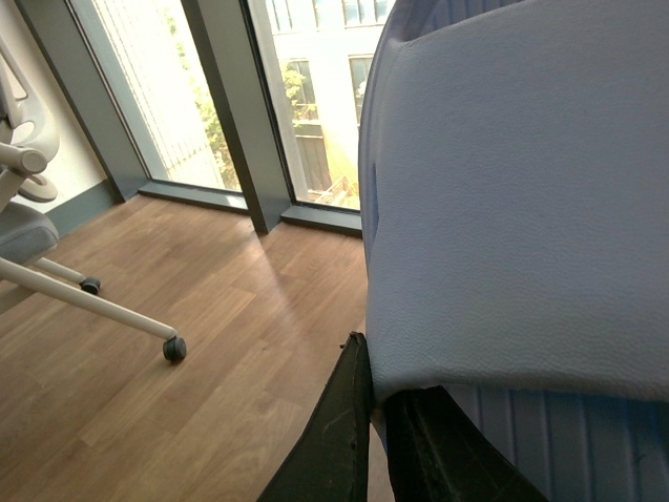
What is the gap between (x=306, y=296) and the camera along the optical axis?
1134mm

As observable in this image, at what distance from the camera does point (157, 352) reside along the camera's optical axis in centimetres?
105.7

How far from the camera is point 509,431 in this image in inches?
4.17

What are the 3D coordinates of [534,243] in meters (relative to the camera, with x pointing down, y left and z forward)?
(-0.001, -0.032, 0.067)

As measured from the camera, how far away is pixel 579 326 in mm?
61

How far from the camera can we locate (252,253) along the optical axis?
1.375 metres

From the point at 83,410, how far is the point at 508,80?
1135mm

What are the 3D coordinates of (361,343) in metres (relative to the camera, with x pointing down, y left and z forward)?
(0.018, -0.005, 0.081)

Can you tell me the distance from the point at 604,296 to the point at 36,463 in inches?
44.46

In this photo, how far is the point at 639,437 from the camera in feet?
0.312

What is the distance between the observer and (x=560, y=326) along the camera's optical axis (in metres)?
0.062

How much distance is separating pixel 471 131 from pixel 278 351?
0.949 meters

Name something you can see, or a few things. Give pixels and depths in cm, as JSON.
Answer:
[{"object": "wooden floor", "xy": [199, 356], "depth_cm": 101.6}, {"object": "pale blue rubber slide", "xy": [514, 197], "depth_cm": 7.0}]

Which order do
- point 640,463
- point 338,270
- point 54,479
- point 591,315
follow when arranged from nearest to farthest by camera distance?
point 591,315 → point 640,463 → point 54,479 → point 338,270

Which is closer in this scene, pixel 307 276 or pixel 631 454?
pixel 631 454

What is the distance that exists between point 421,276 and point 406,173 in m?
0.022

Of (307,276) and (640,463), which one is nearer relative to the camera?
(640,463)

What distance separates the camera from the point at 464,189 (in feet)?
0.246
